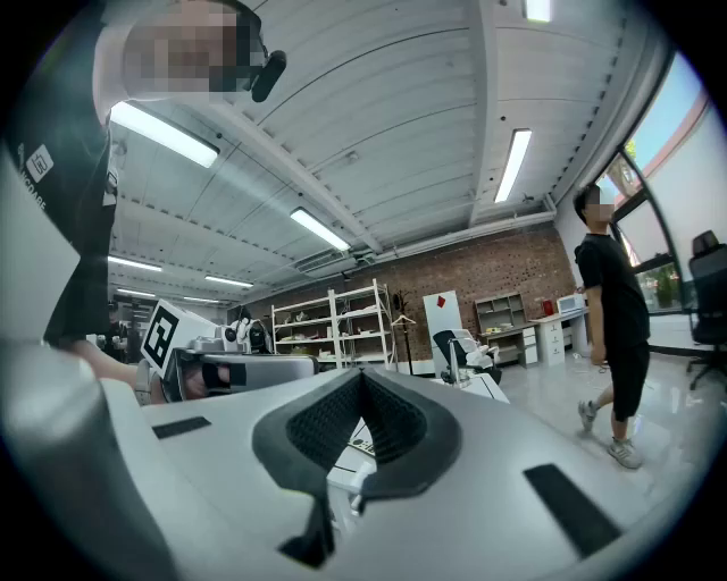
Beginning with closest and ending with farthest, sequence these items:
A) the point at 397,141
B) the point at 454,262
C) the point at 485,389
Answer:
the point at 485,389 < the point at 397,141 < the point at 454,262

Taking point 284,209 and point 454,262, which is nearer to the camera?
point 284,209

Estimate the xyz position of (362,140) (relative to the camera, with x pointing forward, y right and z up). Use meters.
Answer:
(1.377, -0.021, 1.441)

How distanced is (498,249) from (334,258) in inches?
128.03

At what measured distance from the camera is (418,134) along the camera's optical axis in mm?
1336

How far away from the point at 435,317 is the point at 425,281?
3.115ft

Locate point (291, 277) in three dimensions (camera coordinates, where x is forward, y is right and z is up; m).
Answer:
(4.577, -2.064, 0.271)

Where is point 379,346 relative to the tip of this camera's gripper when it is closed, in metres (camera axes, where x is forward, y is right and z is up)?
(3.309, 0.313, -1.177)

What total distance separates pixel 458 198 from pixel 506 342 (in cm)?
260.0

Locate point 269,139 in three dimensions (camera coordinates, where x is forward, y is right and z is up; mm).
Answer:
(1148, -866, 1350)

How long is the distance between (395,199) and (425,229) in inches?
48.95

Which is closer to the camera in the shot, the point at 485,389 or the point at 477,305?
the point at 485,389

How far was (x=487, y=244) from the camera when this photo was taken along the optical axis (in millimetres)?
2888

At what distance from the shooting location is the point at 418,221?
9.755ft

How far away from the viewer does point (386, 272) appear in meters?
3.701

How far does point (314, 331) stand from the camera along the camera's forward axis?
405.0 cm

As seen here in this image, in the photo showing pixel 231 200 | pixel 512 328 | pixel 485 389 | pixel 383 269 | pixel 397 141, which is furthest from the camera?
pixel 383 269

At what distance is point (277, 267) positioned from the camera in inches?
157.95

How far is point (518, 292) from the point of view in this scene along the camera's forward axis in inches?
97.21

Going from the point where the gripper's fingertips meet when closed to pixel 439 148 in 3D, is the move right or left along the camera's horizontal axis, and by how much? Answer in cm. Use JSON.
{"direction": "right", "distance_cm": 81.9}

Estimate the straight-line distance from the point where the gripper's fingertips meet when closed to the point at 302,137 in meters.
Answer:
1.933

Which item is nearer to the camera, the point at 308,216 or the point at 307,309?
the point at 308,216

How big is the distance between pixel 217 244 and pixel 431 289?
4138 mm

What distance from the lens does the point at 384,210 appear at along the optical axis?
2.561 metres

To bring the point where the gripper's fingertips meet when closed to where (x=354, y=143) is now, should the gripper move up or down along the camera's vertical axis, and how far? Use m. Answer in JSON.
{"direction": "up", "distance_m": 1.477}

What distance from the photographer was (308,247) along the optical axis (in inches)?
132.45

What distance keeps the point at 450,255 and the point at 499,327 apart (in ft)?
5.293
